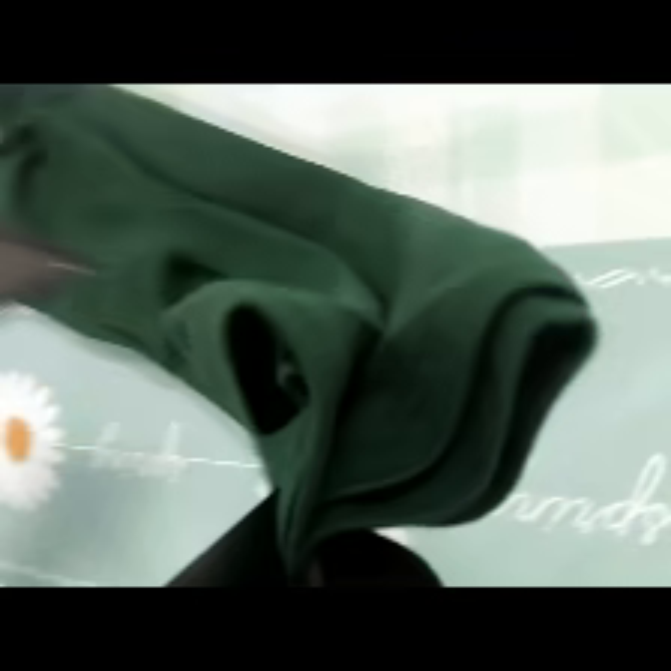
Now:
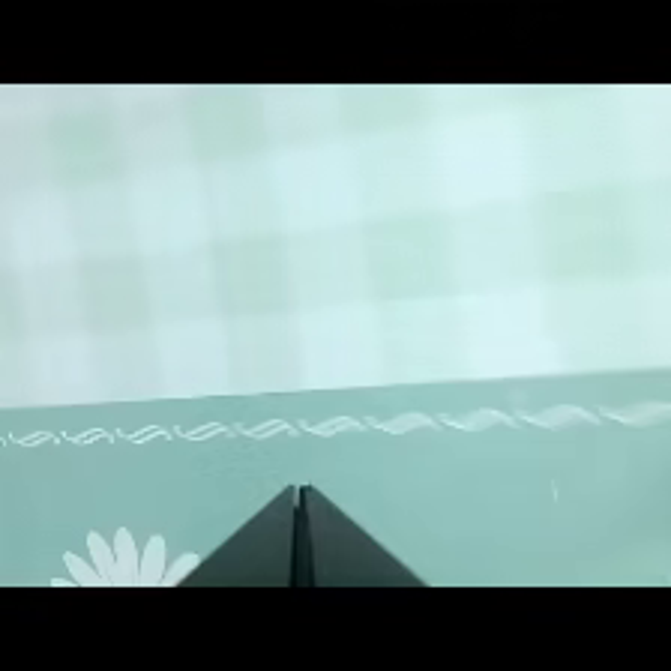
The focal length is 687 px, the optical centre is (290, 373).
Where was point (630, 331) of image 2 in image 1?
out of view
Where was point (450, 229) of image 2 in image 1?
out of view
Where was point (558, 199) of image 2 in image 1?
out of view
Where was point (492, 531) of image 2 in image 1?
out of view
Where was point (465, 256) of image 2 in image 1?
out of view
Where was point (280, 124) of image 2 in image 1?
out of view
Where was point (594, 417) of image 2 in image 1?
out of view
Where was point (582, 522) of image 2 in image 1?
out of view
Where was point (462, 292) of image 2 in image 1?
out of view
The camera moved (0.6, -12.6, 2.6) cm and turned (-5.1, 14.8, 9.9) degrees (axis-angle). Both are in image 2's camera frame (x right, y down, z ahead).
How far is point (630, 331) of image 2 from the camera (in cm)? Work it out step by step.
Match in image 1: out of view, so can't triangulate
Depth by eye ≈ 30.9 cm
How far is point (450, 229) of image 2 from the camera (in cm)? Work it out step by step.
Match in image 1: out of view, so can't triangulate
Depth by eye ≈ 32.8 cm
